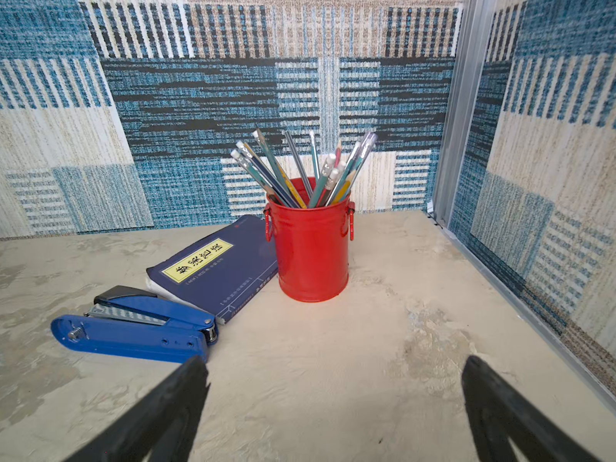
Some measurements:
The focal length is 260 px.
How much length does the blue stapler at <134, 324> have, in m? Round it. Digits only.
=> 0.14
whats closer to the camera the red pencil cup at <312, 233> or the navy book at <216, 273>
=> red pencil cup
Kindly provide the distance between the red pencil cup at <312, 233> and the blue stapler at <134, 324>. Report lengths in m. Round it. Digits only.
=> 0.19
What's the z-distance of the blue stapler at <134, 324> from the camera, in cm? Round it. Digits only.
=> 25
